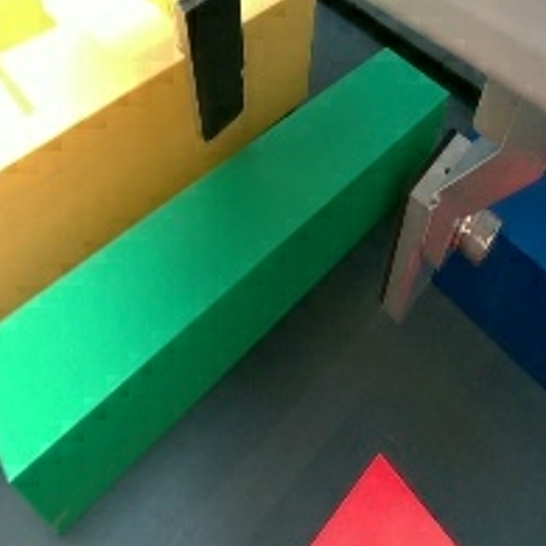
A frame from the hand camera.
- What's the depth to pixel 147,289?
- 13.6 centimetres
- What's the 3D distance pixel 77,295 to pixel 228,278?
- 4.6 centimetres
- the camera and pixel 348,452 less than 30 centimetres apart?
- yes
